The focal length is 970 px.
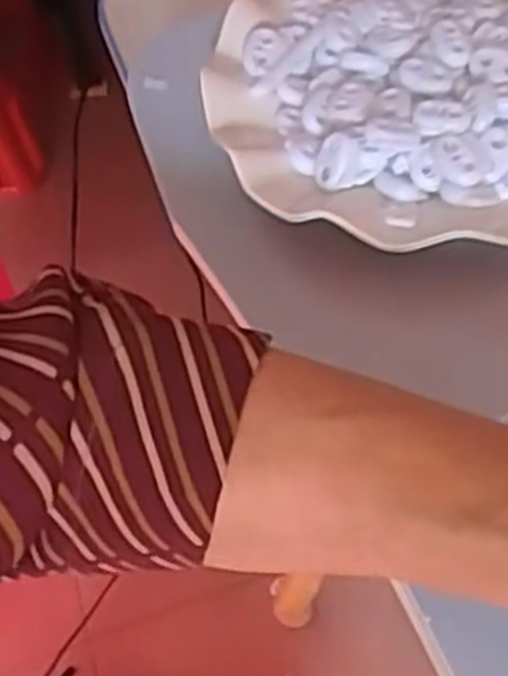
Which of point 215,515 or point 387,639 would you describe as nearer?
point 215,515

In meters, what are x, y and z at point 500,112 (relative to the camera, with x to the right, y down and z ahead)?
(0.093, -0.085, 0.360)

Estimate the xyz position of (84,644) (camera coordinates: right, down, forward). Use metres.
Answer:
(-0.180, 0.330, 1.056)

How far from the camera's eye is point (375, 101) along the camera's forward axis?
37.6 cm

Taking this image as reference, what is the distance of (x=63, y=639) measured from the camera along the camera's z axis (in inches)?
41.14

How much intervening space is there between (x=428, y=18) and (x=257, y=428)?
0.224 meters

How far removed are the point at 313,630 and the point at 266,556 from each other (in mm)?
785

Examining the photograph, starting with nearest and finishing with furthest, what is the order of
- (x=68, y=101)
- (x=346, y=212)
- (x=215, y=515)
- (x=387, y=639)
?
(x=215, y=515)
(x=346, y=212)
(x=387, y=639)
(x=68, y=101)

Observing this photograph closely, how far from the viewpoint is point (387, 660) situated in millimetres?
953

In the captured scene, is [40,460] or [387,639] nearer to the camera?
[40,460]

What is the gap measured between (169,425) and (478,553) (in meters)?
0.090

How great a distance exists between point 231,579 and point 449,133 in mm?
798

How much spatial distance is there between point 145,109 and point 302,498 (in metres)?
0.249

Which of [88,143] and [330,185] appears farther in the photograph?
[88,143]

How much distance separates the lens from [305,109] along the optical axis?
38.7cm

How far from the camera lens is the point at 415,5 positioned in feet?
1.320

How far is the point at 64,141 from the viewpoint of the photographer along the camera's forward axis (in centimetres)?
181.4

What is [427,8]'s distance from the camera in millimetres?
401

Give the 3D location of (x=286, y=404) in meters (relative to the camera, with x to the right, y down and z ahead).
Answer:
(0.009, 0.018, 0.254)

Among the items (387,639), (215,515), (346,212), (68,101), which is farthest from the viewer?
(68,101)

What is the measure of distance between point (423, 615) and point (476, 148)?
172 millimetres

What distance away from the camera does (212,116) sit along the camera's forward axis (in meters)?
0.390

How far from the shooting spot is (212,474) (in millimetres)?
256
